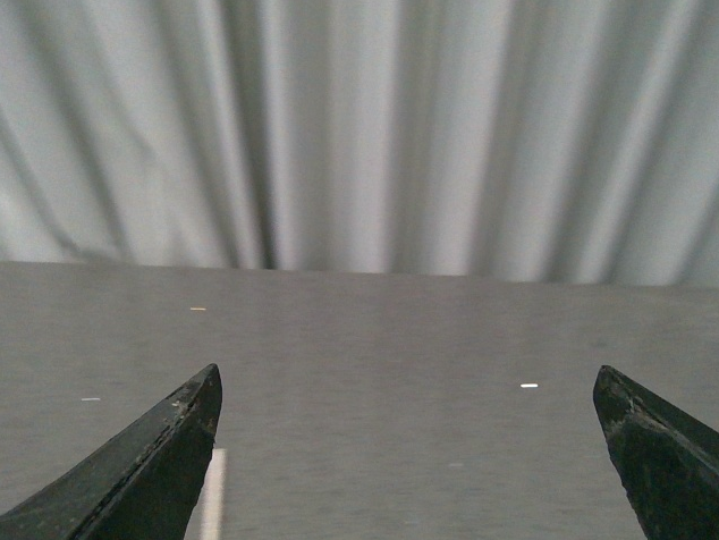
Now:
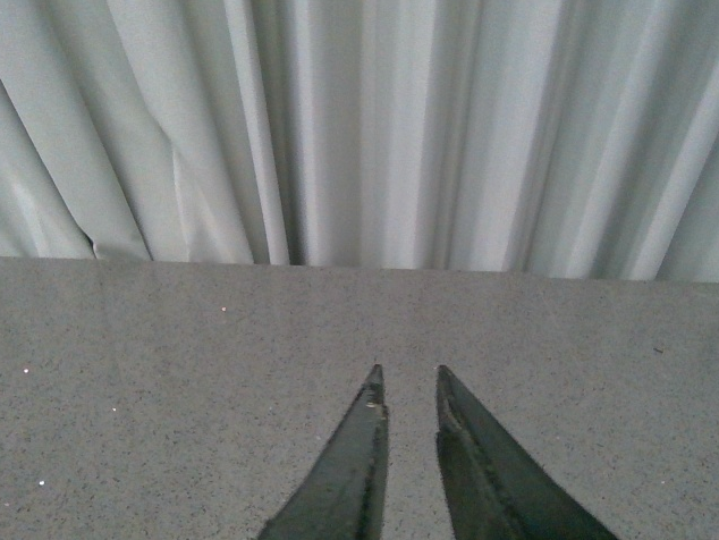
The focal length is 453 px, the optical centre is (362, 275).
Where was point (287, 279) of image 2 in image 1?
[258, 282]
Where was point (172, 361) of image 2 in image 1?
[148, 356]
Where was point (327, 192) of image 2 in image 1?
[298, 199]
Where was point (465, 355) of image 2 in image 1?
[424, 350]
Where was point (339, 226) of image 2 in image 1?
[310, 231]
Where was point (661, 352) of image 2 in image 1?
[602, 347]
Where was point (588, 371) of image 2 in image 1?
[534, 364]
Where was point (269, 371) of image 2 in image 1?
[240, 365]
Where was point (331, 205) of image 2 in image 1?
[302, 212]
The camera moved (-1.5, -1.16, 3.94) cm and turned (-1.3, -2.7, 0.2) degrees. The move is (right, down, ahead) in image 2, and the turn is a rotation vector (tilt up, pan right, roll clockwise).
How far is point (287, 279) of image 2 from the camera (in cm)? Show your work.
Match in image 1: (258, 282)
Lens distortion: small
Without the rotation = (258, 282) rotated by (1.3, 2.7, -0.2) degrees = (280, 272)
Disparity in x = 280 − 287 = -7 px, too small to triangulate
Estimated depth ≈ 63.0 cm
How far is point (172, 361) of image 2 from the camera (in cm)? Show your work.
Match in image 1: (148, 356)
Lens distortion: small
Without the rotation = (148, 356) rotated by (1.3, 2.7, -0.2) degrees = (175, 345)
Disparity in y = 345 − 361 = -16 px
Pixels from centre = 345 − 275 = 70 px
Depth = (focal length × move down − pixels from centre × move ahead) ÷ disparity = (453 × (-1.16) − 70 × 3.94) ÷ (-16) = (-525.48 − 275.8) ÷ (-16) = -801.28 ÷ (-16) = 50.1 cm
